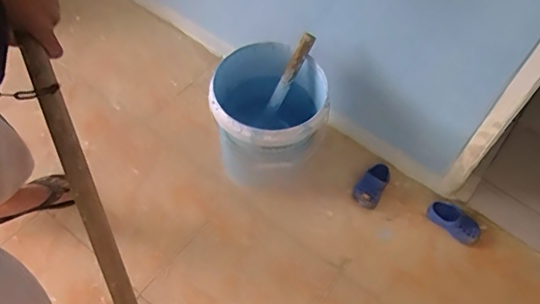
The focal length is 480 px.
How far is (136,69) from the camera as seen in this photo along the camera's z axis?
171.7 cm

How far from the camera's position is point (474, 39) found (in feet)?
3.84

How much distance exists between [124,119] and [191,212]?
413mm

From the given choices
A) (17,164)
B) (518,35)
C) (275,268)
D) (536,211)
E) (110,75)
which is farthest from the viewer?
(110,75)

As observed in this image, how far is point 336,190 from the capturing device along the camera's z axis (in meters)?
1.50

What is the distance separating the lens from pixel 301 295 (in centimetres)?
133.3

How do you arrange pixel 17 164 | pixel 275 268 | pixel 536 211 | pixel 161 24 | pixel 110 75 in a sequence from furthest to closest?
pixel 161 24 > pixel 110 75 > pixel 536 211 > pixel 275 268 > pixel 17 164

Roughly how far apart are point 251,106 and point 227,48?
0.49 meters

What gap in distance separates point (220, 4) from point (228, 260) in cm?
94.7

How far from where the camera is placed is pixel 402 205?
149.0 centimetres

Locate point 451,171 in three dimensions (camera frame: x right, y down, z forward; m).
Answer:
(0.538, 0.058, 1.421)

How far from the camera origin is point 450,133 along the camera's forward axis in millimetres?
1356

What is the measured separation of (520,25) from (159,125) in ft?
3.55

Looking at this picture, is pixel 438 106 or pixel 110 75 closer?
pixel 438 106

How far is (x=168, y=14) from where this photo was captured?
6.158 ft

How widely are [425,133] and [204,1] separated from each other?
95.7 centimetres

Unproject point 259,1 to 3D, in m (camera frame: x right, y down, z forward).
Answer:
(-0.036, -0.522, 1.672)

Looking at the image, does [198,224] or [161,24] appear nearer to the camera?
[198,224]

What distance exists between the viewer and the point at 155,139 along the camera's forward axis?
1557mm

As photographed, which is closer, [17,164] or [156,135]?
[17,164]

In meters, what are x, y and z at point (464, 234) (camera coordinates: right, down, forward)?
(0.577, 0.247, 1.428)

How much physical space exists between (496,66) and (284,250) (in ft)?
2.43

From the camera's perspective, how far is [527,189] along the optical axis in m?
1.54
